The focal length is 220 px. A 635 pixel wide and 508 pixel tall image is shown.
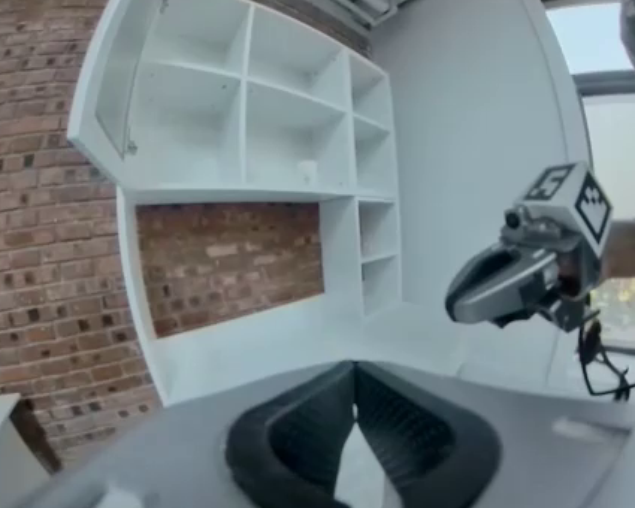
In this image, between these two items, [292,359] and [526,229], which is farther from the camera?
[292,359]

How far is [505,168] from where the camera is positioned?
0.907m

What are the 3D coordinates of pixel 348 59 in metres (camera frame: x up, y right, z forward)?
(0.894, 0.120, 0.833)

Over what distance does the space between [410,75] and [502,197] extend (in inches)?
39.24

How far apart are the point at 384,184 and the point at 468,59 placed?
97.2cm

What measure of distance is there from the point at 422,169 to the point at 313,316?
106.5 centimetres

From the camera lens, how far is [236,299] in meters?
0.968

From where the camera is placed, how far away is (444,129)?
1.099 m

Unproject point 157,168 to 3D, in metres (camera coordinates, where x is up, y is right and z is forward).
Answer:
(0.277, -0.530, 0.648)

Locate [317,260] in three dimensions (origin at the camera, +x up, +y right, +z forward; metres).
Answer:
(-0.037, 0.000, 1.241)

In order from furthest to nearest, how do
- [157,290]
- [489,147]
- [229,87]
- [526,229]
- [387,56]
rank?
[387,56] → [489,147] → [157,290] → [229,87] → [526,229]

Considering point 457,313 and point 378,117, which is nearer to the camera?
point 457,313

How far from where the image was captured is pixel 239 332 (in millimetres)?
868

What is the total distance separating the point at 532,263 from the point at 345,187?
0.819 meters

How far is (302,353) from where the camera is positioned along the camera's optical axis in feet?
2.501

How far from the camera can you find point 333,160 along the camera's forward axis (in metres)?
0.926

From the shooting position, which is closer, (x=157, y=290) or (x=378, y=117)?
(x=157, y=290)

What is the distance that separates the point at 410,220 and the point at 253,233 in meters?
0.954

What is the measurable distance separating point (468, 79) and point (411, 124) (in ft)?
1.458

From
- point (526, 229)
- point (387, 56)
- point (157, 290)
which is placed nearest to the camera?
point (526, 229)

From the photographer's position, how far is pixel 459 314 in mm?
157

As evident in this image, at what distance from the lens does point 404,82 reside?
1.215 m

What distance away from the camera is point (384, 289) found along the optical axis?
3.926ft
